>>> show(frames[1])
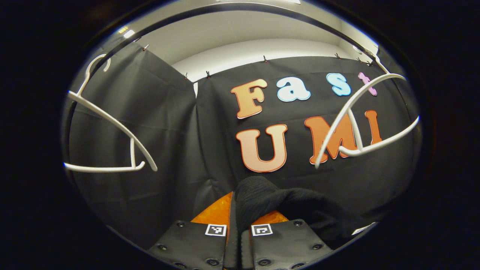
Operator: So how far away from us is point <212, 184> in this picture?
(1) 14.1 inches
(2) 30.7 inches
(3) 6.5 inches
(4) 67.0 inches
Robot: (2) 30.7 inches
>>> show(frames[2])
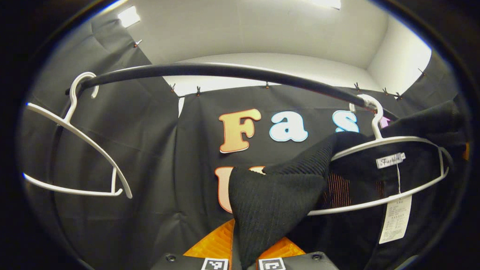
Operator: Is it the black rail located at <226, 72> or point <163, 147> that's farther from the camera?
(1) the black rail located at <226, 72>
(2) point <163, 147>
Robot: (2) point <163, 147>
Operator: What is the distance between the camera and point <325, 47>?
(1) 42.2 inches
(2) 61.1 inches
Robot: (2) 61.1 inches
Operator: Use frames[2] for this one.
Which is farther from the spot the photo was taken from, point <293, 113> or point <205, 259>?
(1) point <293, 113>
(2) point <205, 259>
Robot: (1) point <293, 113>
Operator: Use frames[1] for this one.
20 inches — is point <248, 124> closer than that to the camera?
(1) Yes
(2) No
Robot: (2) No
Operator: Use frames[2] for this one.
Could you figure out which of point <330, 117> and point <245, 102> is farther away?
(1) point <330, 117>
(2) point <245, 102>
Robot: (2) point <245, 102>
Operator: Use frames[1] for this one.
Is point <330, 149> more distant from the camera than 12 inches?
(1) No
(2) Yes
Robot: (2) Yes
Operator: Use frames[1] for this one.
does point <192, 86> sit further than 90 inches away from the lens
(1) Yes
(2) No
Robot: (2) No
